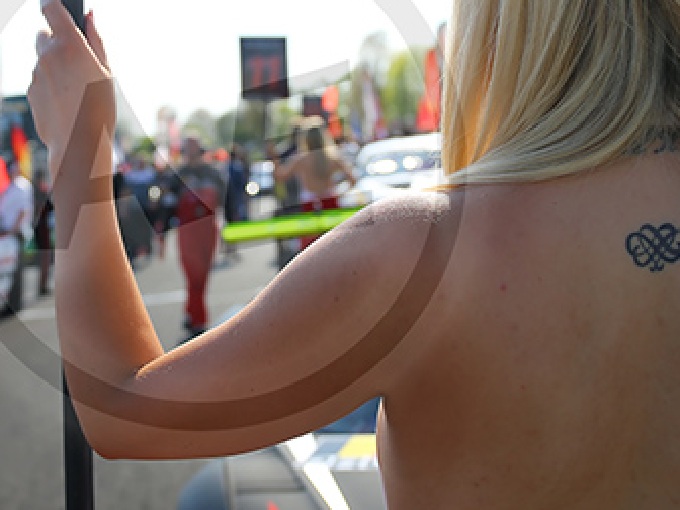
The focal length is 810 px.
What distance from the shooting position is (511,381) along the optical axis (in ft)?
2.84

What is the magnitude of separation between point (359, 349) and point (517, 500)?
24 centimetres

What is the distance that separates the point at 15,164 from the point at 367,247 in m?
11.5

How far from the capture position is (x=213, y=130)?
3.41m

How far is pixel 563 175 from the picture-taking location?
34.2 inches

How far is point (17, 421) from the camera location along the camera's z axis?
20.9 ft

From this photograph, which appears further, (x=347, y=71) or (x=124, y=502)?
(x=124, y=502)

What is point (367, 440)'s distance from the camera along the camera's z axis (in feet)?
9.20

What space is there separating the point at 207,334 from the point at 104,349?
118 millimetres

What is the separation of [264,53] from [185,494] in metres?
1.66

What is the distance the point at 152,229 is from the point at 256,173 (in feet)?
33.8

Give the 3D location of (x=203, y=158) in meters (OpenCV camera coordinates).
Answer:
(-1.27, -0.89, 7.45)

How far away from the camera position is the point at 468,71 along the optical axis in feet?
3.26

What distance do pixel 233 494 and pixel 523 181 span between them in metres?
2.03

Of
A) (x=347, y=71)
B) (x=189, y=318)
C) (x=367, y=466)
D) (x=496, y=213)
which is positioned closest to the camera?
(x=496, y=213)

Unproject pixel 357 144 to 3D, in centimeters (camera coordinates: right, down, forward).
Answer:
(13, -89, 663)

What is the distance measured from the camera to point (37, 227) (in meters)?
8.82

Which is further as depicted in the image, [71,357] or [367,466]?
[367,466]

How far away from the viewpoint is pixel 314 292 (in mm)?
809

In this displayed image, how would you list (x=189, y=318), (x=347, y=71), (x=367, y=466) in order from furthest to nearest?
(x=189, y=318), (x=347, y=71), (x=367, y=466)

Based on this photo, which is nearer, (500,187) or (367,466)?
(500,187)

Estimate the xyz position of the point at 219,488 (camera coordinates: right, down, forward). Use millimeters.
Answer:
(-399, 751, 2703)

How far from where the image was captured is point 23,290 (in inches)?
422
